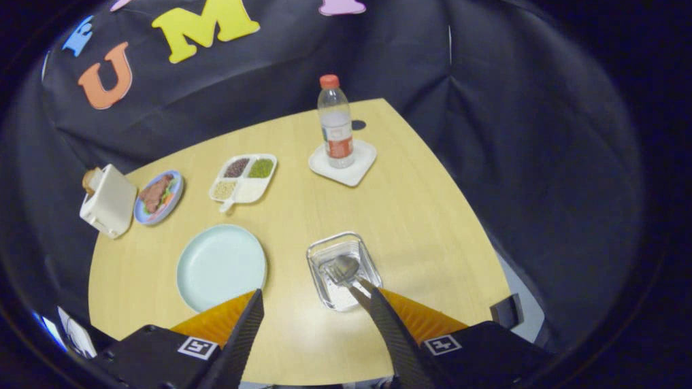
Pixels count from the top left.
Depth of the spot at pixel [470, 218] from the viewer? Approx. 384 mm
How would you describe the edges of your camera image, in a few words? Dark, with a rounded fisheye vignette
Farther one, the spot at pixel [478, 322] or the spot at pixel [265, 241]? The spot at pixel [265, 241]
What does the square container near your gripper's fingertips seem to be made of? It seems to be made of clear glass or plastic.
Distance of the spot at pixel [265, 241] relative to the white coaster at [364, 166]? Approx. 276 mm
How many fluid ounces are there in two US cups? Two US cups hold 16 US fluid ounces.
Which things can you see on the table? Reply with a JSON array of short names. ["toaster with bread", "plate of food", "divided dish", "bottle", "dish under the bottle", "empty round plate", "clear square container", "metal utensil"]
